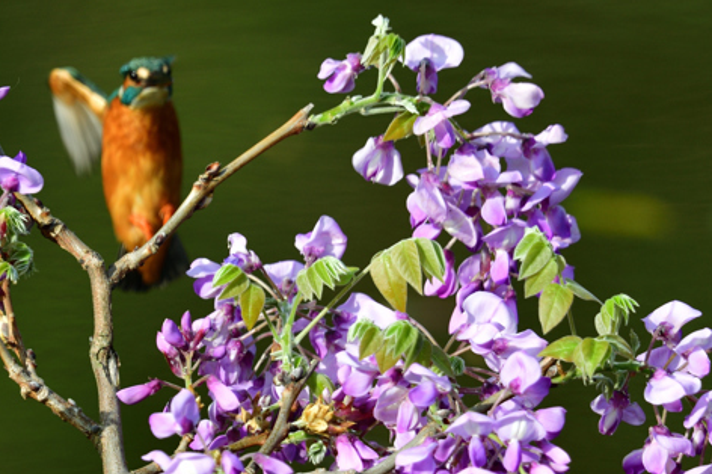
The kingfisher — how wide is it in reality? 2.5 inches
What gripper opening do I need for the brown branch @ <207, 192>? 0.4 inches
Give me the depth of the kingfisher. 35.9 inches
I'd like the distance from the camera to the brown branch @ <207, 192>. 30.4 inches
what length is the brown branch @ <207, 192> 5.1 inches
